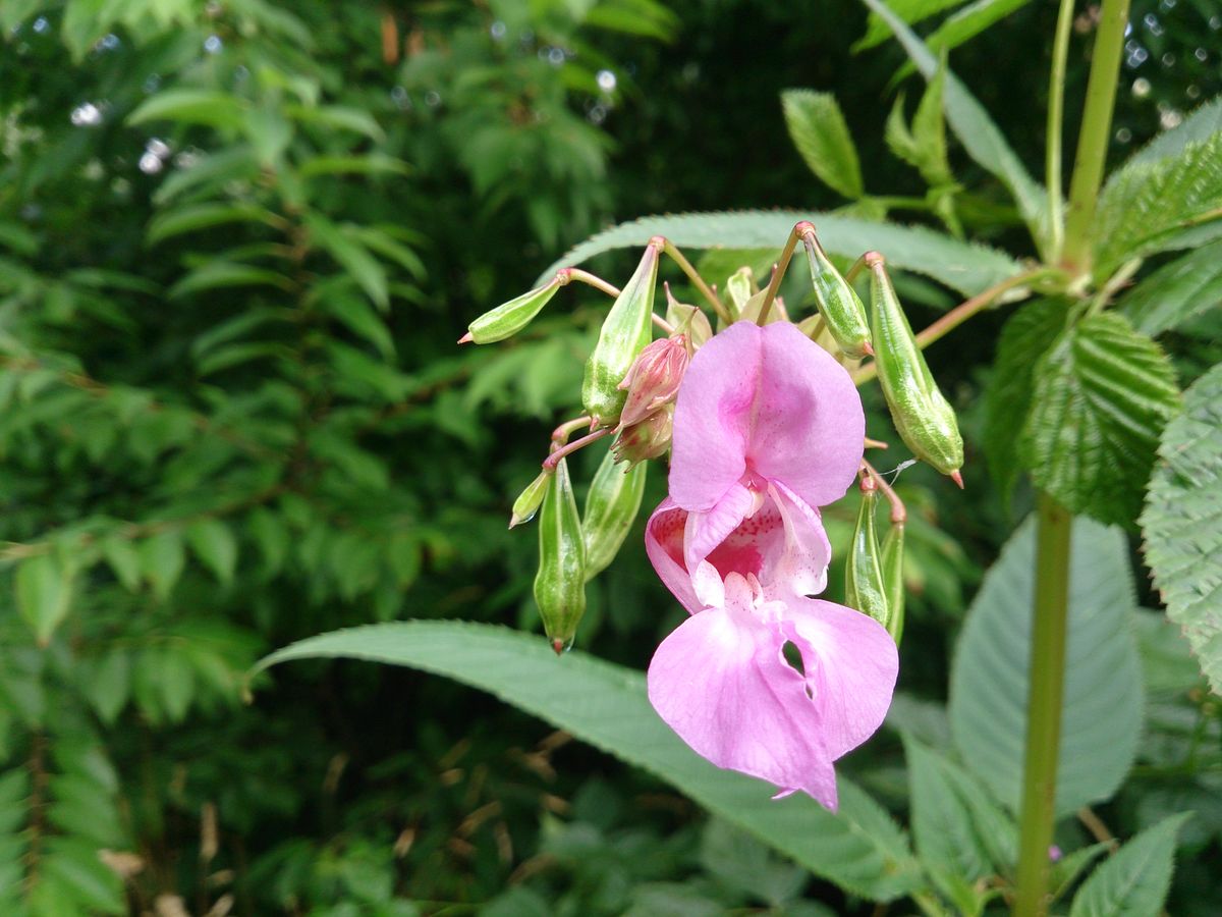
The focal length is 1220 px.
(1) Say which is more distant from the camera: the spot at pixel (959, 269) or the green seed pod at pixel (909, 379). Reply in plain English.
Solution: Ranking the spot at pixel (959, 269) and the green seed pod at pixel (909, 379) by depth, the farther comes out as the spot at pixel (959, 269).
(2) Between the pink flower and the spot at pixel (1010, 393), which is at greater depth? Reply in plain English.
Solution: Between the pink flower and the spot at pixel (1010, 393), the one lying at greater depth is the spot at pixel (1010, 393).
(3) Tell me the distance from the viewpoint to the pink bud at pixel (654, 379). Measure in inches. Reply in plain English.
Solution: The distance from the camera to the pink bud at pixel (654, 379) is 4.0in.
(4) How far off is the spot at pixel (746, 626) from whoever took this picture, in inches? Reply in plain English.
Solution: Looking through the camera, the spot at pixel (746, 626) is about 3.9in away.
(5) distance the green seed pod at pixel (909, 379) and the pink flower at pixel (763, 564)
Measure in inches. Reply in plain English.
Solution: From the green seed pod at pixel (909, 379) to the pink flower at pixel (763, 564) it is 0.8in.
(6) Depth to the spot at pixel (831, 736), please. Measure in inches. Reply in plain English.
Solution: From the lens, the spot at pixel (831, 736) is about 3.7in away.
